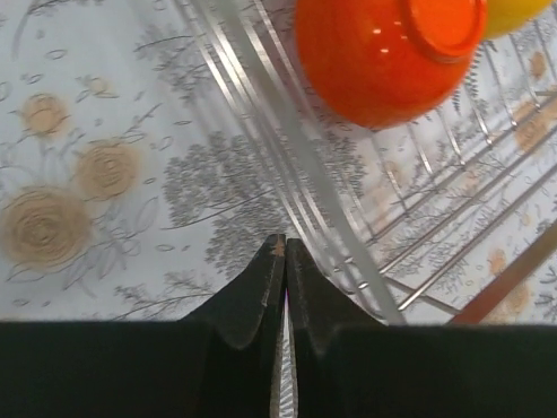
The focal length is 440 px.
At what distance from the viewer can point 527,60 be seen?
1.178ft

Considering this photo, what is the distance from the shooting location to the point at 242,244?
0.262 metres

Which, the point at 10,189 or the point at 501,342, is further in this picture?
the point at 10,189

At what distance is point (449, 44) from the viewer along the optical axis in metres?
0.213

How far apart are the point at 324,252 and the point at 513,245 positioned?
181 mm

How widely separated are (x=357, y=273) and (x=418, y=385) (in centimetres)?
26.9

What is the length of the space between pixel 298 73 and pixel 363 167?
0.075 meters

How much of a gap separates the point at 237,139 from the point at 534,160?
266mm

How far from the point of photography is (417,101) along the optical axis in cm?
23.4

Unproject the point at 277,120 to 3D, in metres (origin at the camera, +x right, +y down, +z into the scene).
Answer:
(-0.001, -0.054, 0.268)

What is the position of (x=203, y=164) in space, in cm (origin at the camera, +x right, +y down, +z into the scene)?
(-4.2, -2.5, 25.1)

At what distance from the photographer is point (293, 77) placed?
0.887 feet

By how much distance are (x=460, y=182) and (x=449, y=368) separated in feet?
1.078

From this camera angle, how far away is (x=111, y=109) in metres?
0.229

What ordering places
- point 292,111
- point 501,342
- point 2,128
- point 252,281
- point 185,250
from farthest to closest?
1. point 292,111
2. point 185,250
3. point 2,128
4. point 252,281
5. point 501,342

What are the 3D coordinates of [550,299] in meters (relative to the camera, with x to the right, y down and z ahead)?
(0.241, 0.080, 0.385)

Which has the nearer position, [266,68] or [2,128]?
[2,128]

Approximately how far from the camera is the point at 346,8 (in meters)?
0.213

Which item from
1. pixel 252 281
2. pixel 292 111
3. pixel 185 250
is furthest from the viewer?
pixel 292 111

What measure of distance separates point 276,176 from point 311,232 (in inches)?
1.67

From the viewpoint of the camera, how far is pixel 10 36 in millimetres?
209

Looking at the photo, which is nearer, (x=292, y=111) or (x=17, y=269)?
(x=17, y=269)

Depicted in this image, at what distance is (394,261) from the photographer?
310 millimetres
